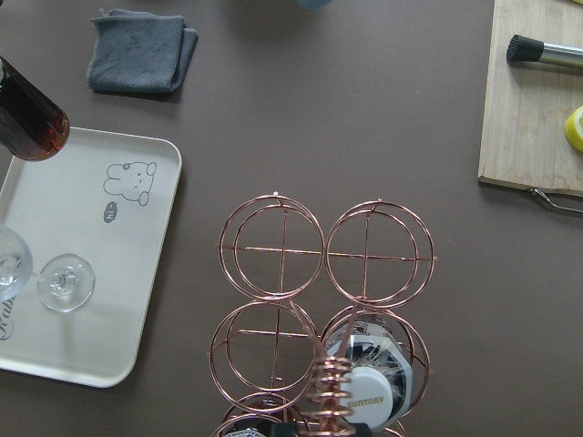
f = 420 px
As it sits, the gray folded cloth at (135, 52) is 0.019 metres tall.
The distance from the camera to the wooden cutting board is 0.530 metres.
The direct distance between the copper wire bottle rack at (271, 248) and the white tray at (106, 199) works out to 0.221 metres.
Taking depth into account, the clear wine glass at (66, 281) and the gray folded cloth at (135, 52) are 0.317 metres apart.
